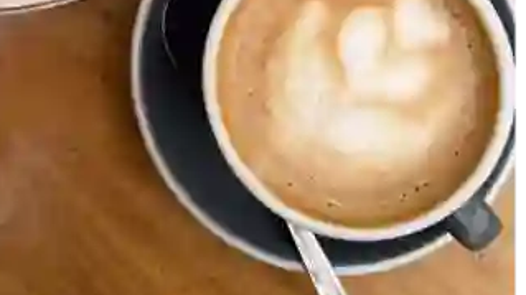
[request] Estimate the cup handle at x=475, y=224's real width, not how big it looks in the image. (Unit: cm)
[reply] 1.7 centimetres
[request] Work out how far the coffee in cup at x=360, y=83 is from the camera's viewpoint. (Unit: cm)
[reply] 69.1 centimetres
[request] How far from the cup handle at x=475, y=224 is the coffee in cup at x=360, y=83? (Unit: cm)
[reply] 6.0 centimetres
